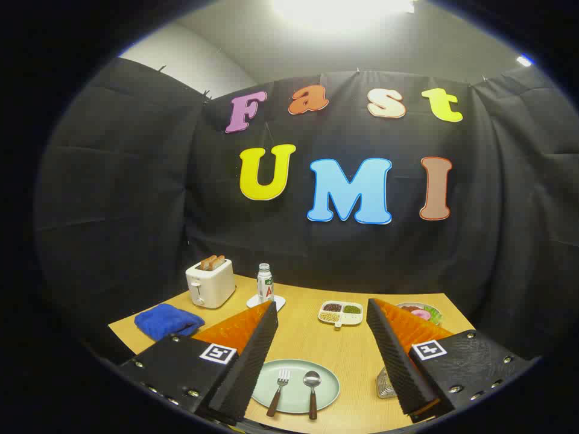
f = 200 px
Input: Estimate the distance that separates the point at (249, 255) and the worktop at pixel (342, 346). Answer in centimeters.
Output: 70.2
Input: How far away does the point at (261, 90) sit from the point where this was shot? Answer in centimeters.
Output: 100.0
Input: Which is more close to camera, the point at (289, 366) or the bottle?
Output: point at (289, 366)
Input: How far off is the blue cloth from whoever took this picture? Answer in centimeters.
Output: 44.1
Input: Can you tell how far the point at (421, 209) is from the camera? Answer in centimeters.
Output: 69.7
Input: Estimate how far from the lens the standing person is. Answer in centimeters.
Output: not in view
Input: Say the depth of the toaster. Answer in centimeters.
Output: 64.4
